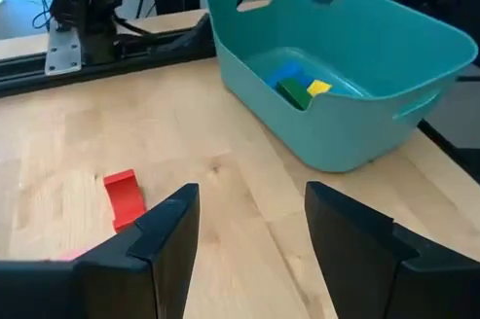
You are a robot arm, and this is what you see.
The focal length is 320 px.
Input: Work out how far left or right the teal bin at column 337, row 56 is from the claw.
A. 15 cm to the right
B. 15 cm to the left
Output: A
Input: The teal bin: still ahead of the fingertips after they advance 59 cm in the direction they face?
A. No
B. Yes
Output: A
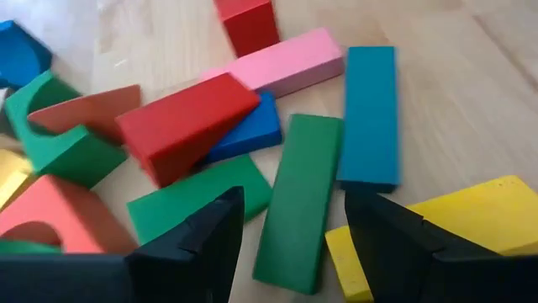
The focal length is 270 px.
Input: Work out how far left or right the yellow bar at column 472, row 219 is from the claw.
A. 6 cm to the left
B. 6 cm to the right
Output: B
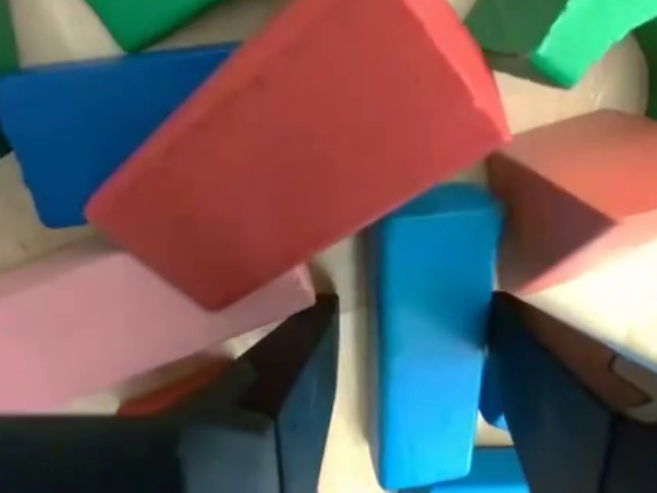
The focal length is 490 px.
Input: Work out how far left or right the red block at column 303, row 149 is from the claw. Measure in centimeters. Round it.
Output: 2 cm to the left
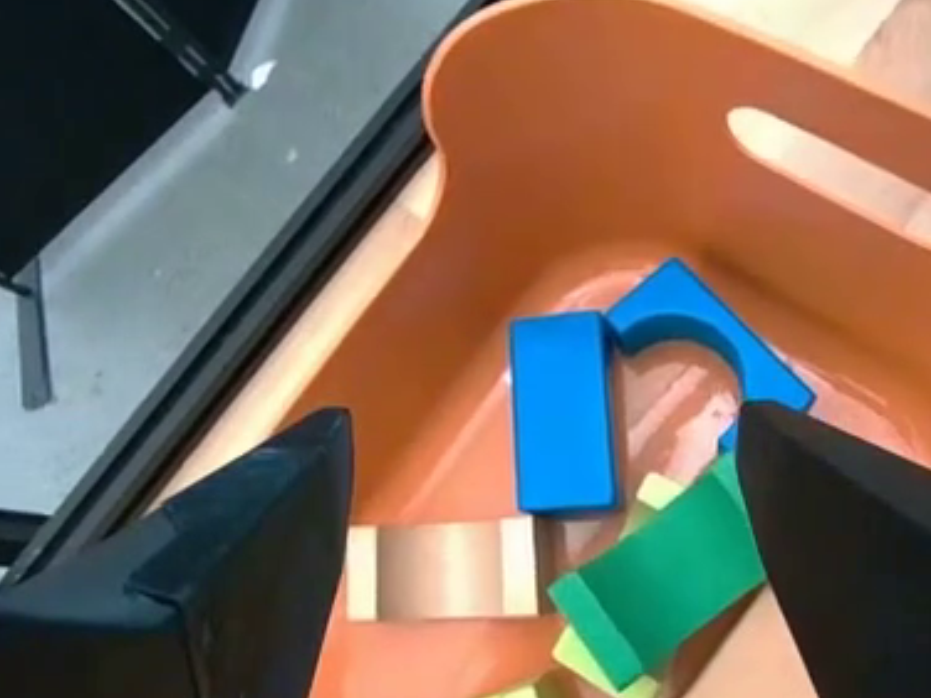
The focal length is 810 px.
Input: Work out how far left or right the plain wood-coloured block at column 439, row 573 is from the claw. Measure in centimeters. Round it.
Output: 2 cm to the left
